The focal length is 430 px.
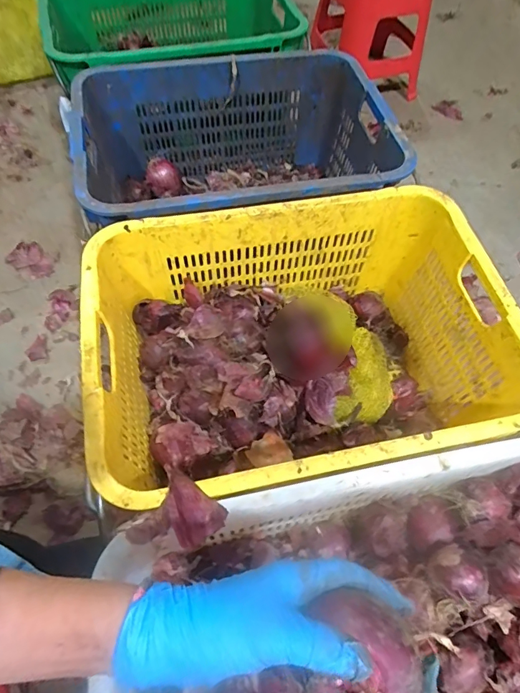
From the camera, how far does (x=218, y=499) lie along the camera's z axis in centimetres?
49.1

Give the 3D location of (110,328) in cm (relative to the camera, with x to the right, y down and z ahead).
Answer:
(-22.2, -2.6, 64.1)

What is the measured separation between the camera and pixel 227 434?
2.350 feet

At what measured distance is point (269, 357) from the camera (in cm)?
75.8

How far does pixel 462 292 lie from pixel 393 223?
17.9cm

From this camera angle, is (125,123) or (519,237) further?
(519,237)

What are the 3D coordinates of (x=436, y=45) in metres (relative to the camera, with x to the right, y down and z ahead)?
(0.663, -1.130, 1.614)

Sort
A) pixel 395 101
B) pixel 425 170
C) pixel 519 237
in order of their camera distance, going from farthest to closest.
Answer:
pixel 395 101 → pixel 425 170 → pixel 519 237

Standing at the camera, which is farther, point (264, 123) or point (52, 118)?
point (52, 118)

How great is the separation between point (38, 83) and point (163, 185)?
22.67 inches

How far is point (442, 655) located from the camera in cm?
51.2

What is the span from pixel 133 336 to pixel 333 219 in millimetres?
405

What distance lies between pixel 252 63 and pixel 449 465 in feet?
3.034

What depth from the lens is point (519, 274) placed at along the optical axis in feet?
3.447

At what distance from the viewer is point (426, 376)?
2.771ft

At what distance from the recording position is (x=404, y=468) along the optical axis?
516 millimetres

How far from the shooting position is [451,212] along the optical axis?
70.7 centimetres

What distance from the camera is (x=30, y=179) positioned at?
1168mm

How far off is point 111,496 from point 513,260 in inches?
41.78

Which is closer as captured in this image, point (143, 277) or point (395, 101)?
point (143, 277)

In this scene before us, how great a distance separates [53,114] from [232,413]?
1127mm

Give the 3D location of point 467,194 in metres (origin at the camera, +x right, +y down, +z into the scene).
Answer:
(0.574, -0.421, 1.189)

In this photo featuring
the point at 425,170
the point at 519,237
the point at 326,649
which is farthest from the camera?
the point at 425,170
